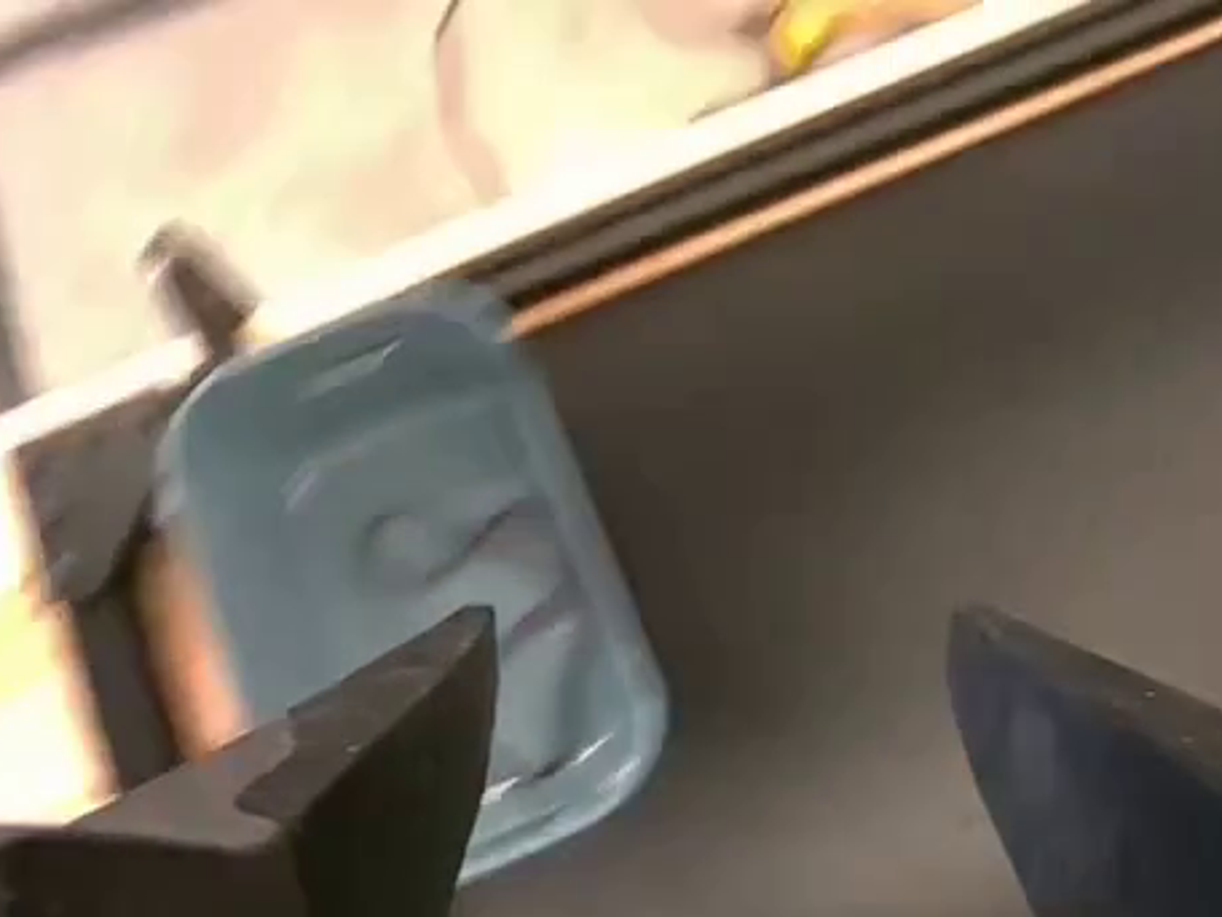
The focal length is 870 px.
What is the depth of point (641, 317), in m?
0.307
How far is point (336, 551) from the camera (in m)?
0.286
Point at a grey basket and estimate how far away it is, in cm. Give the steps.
Location: (414, 569)
Endpoints: (235, 674), (594, 512)
Apparent size = sqrt((594 - 235)^2 + (674 - 512)^2) = 394 px
Physical size ≈ 11.9 cm
Depth = focal length * physical size / apparent size = 870 * 11.9 / 394 = 26.3 cm
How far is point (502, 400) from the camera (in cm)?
29.2
